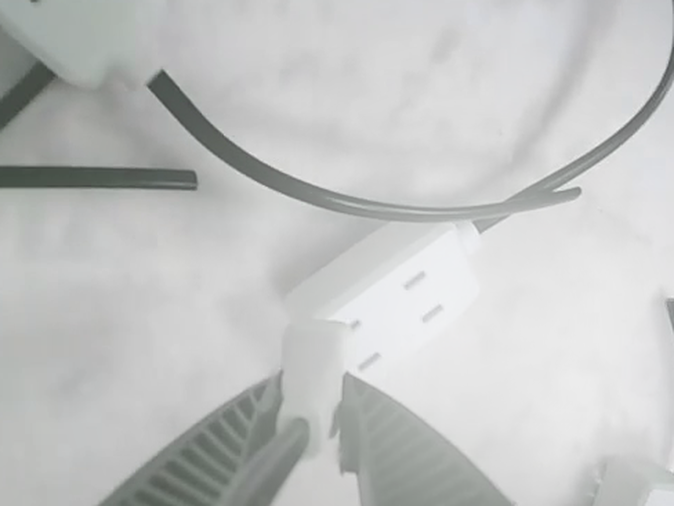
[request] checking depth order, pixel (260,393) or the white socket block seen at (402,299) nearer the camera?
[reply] pixel (260,393)
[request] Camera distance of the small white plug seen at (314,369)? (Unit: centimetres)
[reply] approximately 12.2 centimetres
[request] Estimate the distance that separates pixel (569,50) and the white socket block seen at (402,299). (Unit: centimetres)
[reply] approximately 9.4 centimetres
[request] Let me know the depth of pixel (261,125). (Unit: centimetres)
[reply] approximately 16.8 centimetres
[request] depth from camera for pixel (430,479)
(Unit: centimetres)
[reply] approximately 9.6 centimetres
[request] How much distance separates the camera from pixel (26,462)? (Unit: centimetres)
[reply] approximately 16.5 centimetres
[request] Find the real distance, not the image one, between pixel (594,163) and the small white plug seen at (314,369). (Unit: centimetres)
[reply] approximately 11.9 centimetres
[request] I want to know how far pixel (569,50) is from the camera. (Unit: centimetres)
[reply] approximately 19.5 centimetres
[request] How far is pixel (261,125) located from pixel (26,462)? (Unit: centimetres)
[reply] approximately 11.0 centimetres
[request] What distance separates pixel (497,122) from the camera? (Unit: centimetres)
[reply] approximately 19.1 centimetres
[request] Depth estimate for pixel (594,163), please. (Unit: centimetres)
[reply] approximately 19.1 centimetres
